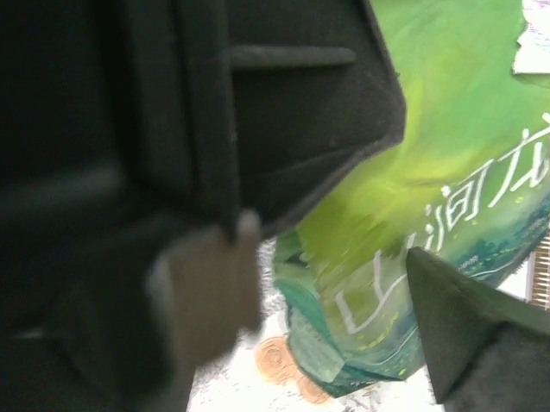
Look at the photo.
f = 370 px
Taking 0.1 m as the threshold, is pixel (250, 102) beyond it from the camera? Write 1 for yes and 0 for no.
0
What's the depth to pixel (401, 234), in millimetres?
127 mm
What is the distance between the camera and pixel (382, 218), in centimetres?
11.9 cm
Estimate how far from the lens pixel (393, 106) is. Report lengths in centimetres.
9.3 cm
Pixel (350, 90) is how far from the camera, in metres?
0.080 m
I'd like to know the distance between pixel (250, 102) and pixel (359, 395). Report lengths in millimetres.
303 mm
